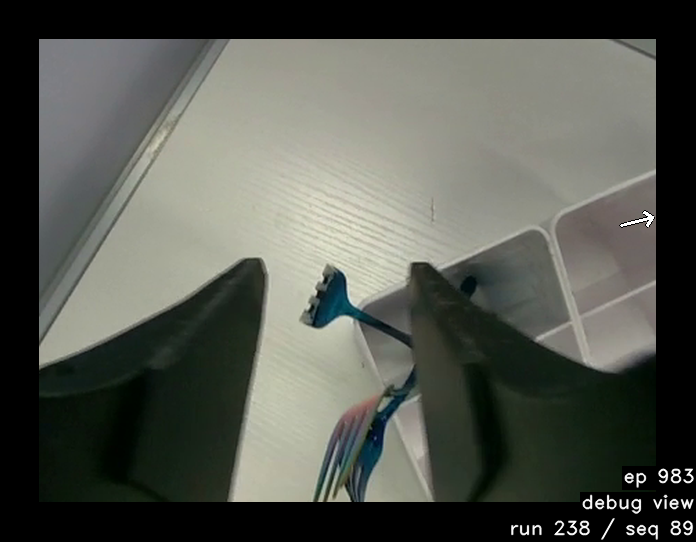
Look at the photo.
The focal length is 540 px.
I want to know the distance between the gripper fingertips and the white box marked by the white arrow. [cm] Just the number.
22.3
